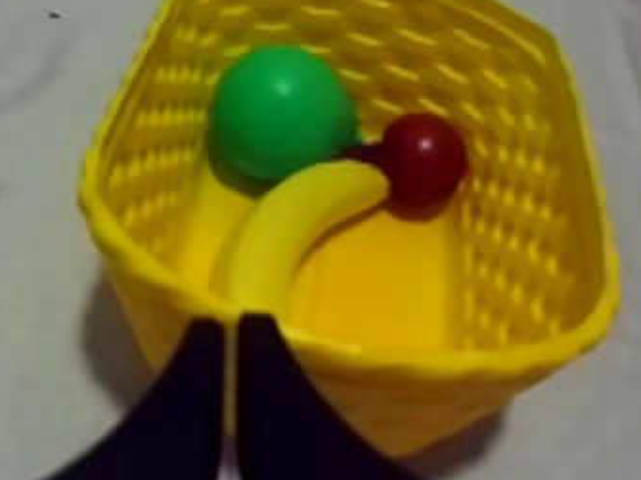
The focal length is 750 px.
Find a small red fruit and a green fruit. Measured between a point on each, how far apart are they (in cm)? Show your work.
Small red fruit: at (423, 159), depth ~ 35.0 cm
Green fruit: at (282, 111), depth ~ 33.5 cm
Gap in the image plane ~ 7.1 cm
Depth gap = 35.0 - 33.5 = 1.5 cm
Distance = sqrt(gap in the image plane**2 + depth gap**2) = sqrt(7.1**2 + 1.5**2) = 7.3 cm
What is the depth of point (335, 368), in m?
0.190
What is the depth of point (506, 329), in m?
0.285
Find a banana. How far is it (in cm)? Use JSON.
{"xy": [295, 228], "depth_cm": 31.5}
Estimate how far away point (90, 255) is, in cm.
32.5
